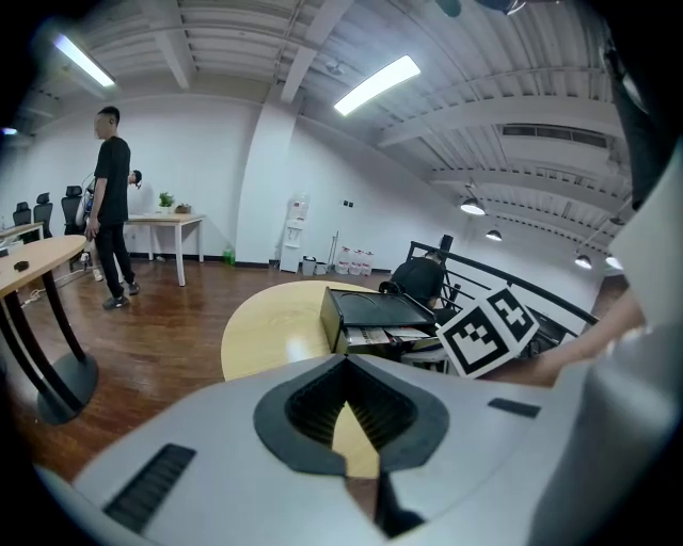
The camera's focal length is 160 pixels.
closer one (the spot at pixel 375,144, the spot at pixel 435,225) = spot at pixel 375,144
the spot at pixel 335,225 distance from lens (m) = 3.02
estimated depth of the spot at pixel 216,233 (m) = 2.11
